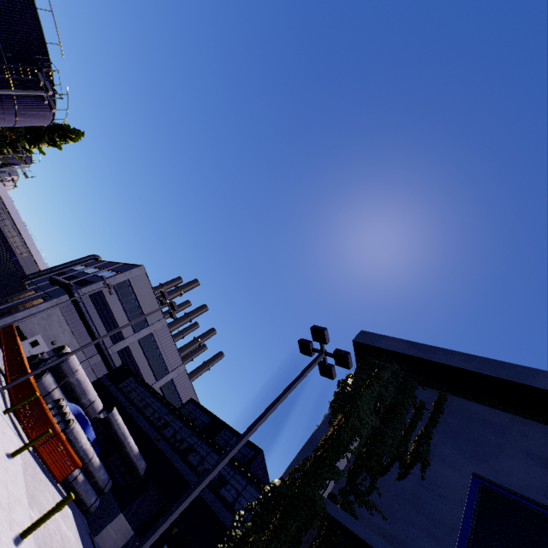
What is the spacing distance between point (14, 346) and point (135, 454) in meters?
13.0

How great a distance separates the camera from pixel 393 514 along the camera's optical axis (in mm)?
6000

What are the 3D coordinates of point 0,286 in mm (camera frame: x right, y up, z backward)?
(-28845, -1309, -28891)

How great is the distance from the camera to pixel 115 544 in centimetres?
1630

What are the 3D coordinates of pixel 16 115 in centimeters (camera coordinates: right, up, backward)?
(-2420, 1494, -2577)

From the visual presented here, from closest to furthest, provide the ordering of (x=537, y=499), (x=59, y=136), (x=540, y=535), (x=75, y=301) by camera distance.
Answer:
(x=540, y=535) → (x=537, y=499) → (x=75, y=301) → (x=59, y=136)

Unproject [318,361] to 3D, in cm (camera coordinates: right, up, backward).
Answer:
(176, -350, -1092)

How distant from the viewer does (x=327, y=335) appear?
10812mm

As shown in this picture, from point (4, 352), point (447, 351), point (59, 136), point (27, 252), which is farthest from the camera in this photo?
point (27, 252)

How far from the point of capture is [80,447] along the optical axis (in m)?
16.5

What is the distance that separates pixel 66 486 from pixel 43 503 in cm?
636

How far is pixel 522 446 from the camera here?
262 inches

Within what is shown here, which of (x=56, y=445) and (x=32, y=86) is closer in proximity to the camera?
(x=56, y=445)

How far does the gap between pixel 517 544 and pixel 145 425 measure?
24.3 m

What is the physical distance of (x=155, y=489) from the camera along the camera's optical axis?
55.1 feet

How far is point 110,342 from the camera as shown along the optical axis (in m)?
34.2

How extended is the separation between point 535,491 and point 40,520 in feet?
39.8

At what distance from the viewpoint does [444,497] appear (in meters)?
6.06

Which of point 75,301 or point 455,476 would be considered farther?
point 75,301

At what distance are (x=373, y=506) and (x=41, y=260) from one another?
295ft

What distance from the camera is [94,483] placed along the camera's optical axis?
17188 mm

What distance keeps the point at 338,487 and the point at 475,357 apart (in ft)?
17.5

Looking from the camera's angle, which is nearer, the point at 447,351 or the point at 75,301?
the point at 447,351
